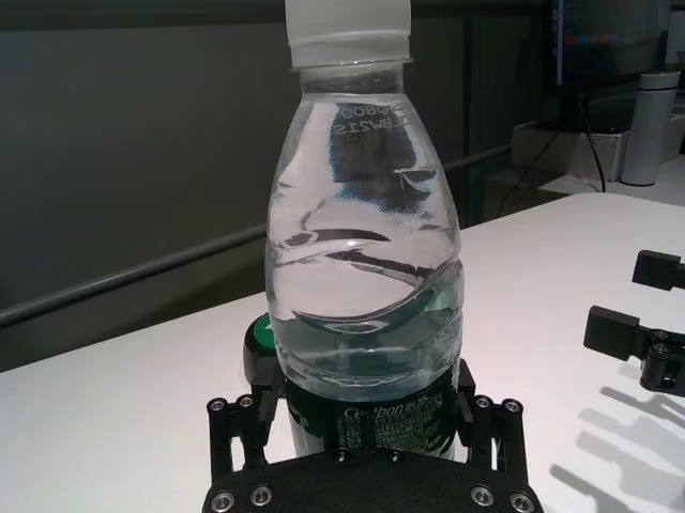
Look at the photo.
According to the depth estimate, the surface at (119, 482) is 25.0 cm from the camera.
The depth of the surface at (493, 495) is 9.6 cm.
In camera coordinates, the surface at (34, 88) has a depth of 63.6 cm.
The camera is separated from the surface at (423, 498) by 9.6 cm.
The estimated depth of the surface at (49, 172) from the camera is 67.8 cm.
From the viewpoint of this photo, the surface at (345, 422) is 12.3 cm away.
